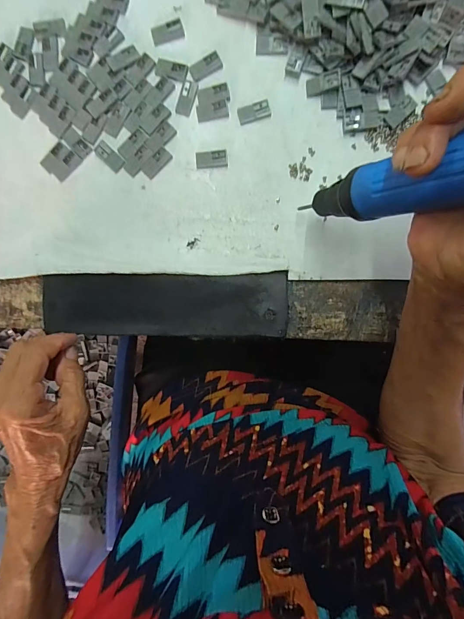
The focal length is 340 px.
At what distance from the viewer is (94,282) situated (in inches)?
11.28

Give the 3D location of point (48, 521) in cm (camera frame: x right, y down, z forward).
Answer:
(-13.8, 15.9, 25.5)

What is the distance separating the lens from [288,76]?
287 millimetres

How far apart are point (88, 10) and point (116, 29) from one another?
0.103 ft

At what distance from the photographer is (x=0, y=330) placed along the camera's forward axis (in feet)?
1.609

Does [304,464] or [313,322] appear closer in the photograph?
[304,464]

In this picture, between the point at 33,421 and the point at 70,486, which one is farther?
the point at 70,486

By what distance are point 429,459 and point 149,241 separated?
292 millimetres

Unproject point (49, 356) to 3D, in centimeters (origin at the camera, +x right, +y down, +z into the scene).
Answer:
(-13.4, 3.5, 24.8)

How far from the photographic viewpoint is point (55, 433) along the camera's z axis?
0.801ft

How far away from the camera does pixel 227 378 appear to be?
38.4cm

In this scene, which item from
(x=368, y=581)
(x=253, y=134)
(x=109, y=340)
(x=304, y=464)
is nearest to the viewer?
(x=368, y=581)

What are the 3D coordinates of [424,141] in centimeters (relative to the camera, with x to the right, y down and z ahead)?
(8.5, -7.4, 14.6)

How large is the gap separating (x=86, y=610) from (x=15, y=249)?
0.276 meters

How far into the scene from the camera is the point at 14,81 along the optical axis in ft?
0.973

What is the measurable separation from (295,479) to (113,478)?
0.871ft

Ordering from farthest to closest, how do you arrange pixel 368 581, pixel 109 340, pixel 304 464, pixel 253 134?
1. pixel 109 340
2. pixel 253 134
3. pixel 304 464
4. pixel 368 581

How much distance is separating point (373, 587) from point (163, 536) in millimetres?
132

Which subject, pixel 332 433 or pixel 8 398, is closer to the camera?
pixel 8 398

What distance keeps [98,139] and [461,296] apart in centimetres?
30.4

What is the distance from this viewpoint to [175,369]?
0.403 meters

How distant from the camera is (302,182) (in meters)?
0.287

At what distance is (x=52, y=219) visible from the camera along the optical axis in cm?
30.0
